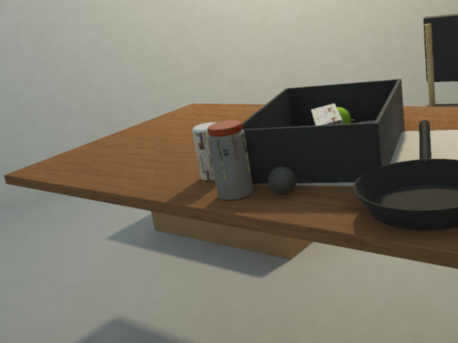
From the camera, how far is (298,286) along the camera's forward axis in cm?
221.0

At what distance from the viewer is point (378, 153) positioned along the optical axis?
1.121m

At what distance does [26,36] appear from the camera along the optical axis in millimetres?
3464

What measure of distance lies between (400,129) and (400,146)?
89 millimetres

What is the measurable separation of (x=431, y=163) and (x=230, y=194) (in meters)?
0.388

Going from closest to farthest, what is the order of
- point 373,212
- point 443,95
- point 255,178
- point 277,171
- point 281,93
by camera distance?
point 373,212 → point 277,171 → point 255,178 → point 281,93 → point 443,95

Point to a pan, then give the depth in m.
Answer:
[413,190], 1.064 m

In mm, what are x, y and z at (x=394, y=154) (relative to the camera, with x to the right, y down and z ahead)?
(364, -37, 1279)

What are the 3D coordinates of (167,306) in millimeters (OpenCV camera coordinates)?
(-236, 518, 2223)

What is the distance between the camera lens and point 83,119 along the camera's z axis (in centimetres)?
366.5

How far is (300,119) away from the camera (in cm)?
157.3

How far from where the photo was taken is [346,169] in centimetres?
115.6

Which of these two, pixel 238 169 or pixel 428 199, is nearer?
pixel 428 199

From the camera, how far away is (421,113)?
1571 mm

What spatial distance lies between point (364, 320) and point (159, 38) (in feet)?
7.594

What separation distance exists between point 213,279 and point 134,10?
1916mm

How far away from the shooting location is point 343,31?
3.841m

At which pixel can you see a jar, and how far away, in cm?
(230, 160), 114.1 cm

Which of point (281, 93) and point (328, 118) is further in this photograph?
point (281, 93)
